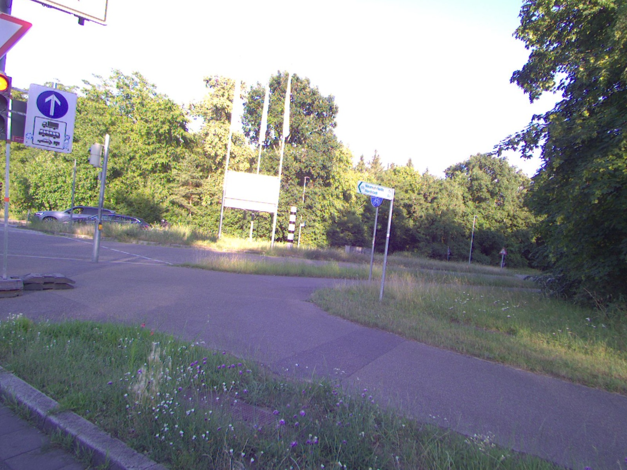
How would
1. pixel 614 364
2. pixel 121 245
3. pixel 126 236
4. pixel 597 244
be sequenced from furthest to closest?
1. pixel 126 236
2. pixel 121 245
3. pixel 597 244
4. pixel 614 364

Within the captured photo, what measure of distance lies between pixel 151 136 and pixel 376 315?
49.1m

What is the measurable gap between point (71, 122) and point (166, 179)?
45092 mm

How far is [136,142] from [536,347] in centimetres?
5767

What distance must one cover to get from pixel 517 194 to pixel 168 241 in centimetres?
7740

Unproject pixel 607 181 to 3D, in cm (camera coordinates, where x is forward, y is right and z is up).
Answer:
(898, 692, 120)

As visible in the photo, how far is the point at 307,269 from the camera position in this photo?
13.8 metres

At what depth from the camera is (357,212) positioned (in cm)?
6179

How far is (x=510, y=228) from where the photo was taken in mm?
76588

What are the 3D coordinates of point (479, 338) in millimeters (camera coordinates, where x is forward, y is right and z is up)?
(6338, 2762, -1659)

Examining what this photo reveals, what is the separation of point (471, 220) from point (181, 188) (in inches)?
1961

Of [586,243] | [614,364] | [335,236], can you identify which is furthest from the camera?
[335,236]

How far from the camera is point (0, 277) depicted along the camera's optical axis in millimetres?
7433

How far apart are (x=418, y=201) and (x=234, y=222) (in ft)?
105

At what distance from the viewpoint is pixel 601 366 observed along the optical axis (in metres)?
5.32

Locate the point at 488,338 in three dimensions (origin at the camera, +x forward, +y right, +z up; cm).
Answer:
(629, 289, -166)

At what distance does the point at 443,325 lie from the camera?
6.99 metres

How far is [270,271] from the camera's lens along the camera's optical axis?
1311cm

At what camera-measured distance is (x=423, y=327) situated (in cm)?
672

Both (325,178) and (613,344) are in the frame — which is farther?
(325,178)

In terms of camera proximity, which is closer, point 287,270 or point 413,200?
point 287,270

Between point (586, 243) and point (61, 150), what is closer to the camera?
point (61, 150)

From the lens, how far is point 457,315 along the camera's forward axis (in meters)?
7.91
